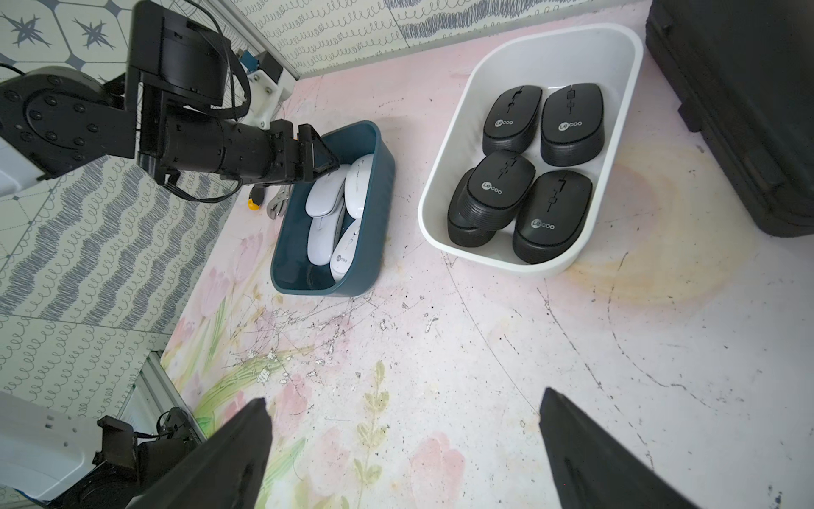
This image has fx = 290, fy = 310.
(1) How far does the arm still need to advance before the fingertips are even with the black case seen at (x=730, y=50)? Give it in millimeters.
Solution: 188
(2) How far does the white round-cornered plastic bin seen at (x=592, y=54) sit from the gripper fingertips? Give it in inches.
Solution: 14.4
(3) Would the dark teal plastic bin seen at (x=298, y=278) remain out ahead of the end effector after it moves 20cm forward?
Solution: Yep.
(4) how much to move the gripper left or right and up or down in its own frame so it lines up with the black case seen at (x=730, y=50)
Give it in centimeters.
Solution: right 24.0, then up 11.7
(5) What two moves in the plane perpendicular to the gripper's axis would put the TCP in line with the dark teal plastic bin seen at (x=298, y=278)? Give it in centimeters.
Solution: left 16.3, then down 14.5
